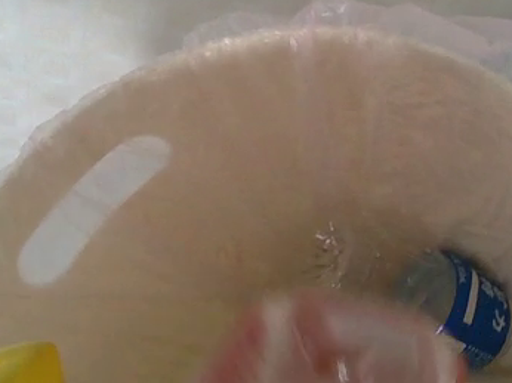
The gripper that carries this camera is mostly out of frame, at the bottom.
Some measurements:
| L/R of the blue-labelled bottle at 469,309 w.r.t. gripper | Right. |
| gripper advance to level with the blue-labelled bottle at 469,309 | 17.9 cm. |
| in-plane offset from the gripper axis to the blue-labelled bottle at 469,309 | Right by 9.3 cm; down by 13.5 cm. |
